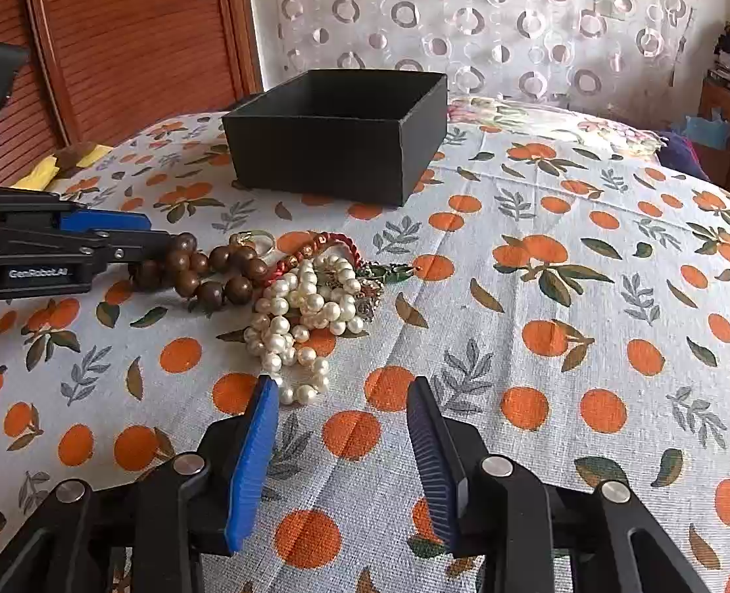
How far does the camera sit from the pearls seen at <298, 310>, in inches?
6.8
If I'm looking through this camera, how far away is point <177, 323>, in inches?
7.3
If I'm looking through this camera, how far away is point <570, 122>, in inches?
42.3
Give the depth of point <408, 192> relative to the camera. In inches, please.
9.7
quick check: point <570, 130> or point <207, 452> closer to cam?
point <207, 452>
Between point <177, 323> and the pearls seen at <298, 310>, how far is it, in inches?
2.6
